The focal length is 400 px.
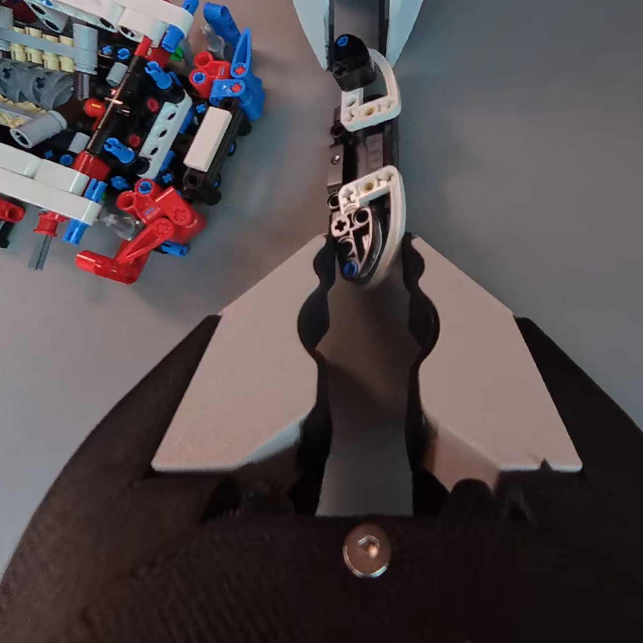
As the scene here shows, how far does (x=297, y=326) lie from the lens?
0.093 metres

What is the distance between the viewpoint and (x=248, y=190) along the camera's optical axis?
0.170 meters

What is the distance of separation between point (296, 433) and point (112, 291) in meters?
0.136

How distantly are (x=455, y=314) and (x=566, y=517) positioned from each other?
46 mm

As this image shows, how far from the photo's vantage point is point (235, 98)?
0.149 metres

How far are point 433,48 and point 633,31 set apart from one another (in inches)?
3.28

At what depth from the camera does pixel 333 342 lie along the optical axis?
0.504ft

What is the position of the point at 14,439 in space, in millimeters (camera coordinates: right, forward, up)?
(-115, 177, -43)

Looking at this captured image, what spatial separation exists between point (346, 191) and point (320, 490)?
0.105m

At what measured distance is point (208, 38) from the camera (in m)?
0.149

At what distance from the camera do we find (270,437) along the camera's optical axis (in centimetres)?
7.2

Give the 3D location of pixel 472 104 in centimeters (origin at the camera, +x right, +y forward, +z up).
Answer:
(6.4, 15.2, 9.2)

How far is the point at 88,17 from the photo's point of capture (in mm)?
152

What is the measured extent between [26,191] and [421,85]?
15.4cm

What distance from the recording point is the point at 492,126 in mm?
149

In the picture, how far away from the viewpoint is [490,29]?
153 mm

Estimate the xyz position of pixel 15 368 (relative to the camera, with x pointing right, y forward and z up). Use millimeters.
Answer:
(-120, 181, -17)
